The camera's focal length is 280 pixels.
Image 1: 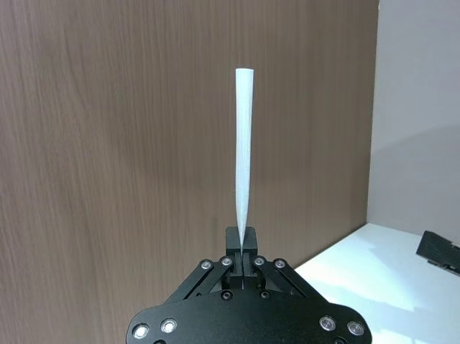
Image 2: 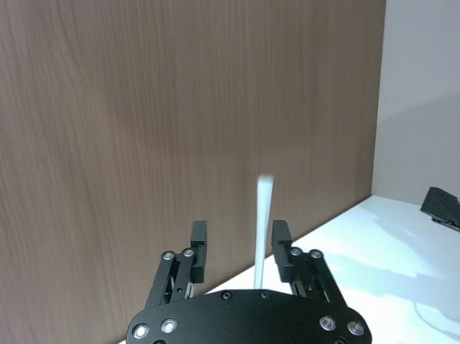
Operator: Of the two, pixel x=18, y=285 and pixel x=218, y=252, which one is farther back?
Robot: pixel x=218, y=252
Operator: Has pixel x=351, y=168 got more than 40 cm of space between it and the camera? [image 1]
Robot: yes
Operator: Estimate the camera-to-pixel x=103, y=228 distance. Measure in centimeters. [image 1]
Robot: 27.9
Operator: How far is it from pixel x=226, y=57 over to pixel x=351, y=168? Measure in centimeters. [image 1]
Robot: 39.6
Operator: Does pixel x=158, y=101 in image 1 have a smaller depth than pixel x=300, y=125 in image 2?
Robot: yes
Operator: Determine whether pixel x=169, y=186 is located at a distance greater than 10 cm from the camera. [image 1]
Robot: yes
